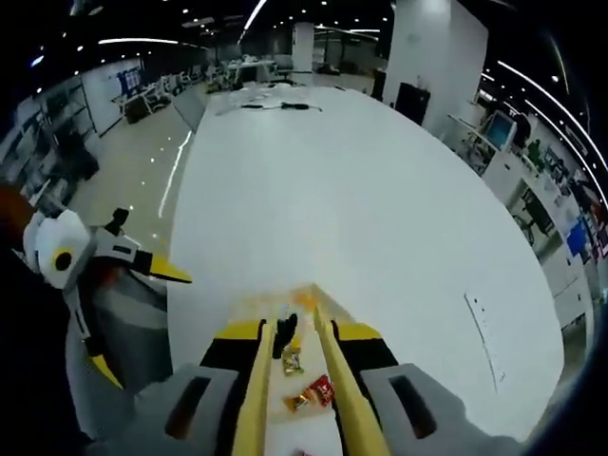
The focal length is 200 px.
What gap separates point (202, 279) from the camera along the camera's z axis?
12.81 inches

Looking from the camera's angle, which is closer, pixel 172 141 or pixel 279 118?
pixel 279 118

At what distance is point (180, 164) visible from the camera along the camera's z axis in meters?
2.458

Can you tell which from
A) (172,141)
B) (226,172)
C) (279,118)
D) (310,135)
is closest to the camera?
(226,172)

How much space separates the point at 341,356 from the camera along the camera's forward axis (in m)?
0.065

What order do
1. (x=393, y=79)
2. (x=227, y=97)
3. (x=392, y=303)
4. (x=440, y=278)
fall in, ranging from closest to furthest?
(x=392, y=303) → (x=440, y=278) → (x=227, y=97) → (x=393, y=79)

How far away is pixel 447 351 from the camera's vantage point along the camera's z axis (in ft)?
0.807

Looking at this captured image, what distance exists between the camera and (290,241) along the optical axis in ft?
1.264

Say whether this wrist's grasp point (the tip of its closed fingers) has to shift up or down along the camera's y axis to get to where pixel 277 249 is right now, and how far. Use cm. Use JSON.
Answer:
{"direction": "up", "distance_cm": 2.3}

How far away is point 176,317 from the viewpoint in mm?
277

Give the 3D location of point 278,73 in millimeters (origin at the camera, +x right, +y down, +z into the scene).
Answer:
(-614, -4477, 4349)

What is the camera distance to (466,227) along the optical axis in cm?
43.7

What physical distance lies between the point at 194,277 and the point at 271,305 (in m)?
0.155

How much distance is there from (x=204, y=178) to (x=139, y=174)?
3.056 metres

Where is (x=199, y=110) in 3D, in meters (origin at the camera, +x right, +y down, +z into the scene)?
(-0.554, -0.663, 0.847)

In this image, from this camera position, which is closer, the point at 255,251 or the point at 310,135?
the point at 255,251

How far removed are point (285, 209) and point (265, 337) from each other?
370 mm

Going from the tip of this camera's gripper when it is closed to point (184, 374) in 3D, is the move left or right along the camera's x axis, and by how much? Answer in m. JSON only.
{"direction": "left", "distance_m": 0.052}

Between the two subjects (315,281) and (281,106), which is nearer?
(315,281)

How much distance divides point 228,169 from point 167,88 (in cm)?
641.2

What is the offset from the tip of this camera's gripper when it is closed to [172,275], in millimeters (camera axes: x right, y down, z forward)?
(-143, -10, 45)

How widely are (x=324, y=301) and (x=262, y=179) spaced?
0.349 m

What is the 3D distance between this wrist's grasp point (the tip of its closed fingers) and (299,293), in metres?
0.175

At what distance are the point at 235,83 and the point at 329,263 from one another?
531.1cm

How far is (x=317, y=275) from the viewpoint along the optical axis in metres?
0.345

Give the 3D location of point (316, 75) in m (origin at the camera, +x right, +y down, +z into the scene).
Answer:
(0.487, -4.711, 4.679)

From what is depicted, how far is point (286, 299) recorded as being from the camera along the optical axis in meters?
0.298
